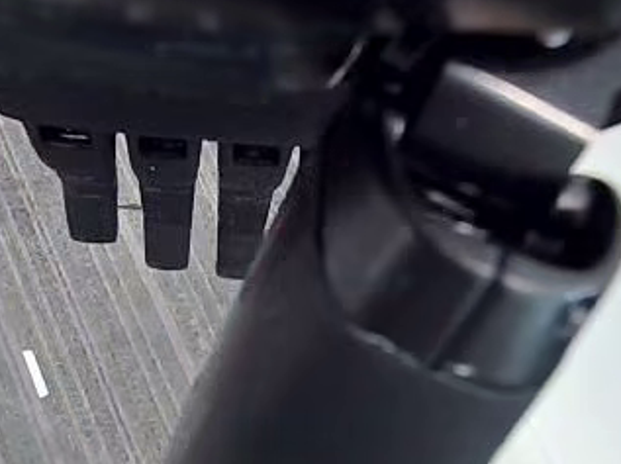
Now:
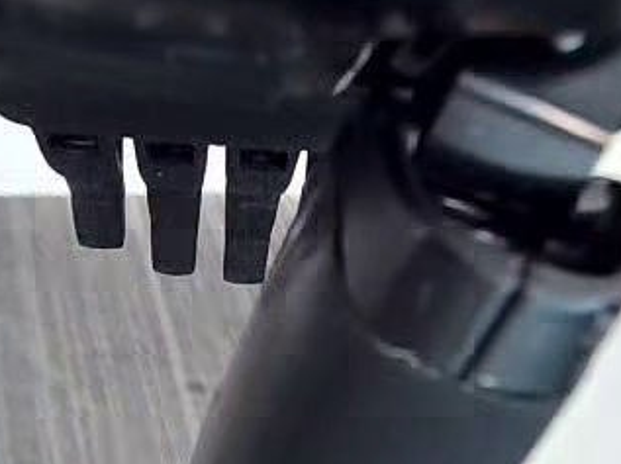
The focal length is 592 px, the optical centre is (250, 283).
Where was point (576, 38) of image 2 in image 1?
on the gripper
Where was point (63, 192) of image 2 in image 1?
out of view
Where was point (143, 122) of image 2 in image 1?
on the gripper
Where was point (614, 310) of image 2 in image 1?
on the gripper
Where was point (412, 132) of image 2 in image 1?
on the gripper
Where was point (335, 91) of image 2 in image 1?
on the gripper
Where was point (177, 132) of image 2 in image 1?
on the gripper
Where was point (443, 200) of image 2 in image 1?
on the gripper
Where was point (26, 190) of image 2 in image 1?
out of view
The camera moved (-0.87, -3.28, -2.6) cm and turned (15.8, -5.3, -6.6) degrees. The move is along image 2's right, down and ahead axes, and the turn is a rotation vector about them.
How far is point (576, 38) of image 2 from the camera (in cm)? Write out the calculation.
Match in image 1: it moves with the camera, so can't triangulate
Depth ≈ 5.3 cm
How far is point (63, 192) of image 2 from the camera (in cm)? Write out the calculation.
Match in image 1: out of view, so can't triangulate
Depth ≈ 84.7 cm
